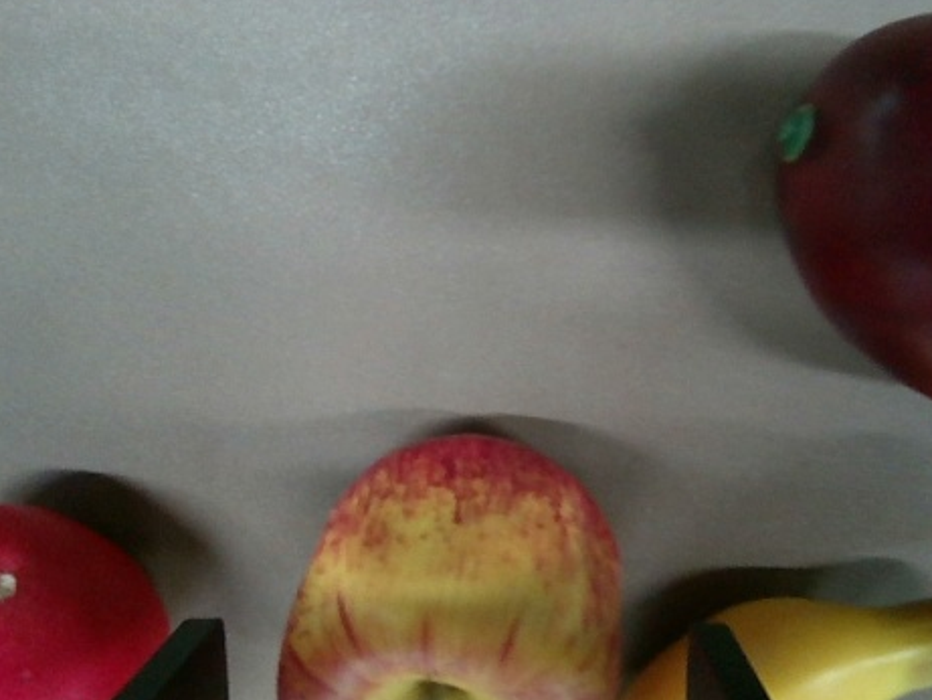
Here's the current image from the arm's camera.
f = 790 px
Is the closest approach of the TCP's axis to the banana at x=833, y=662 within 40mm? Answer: no
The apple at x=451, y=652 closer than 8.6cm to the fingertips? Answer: yes
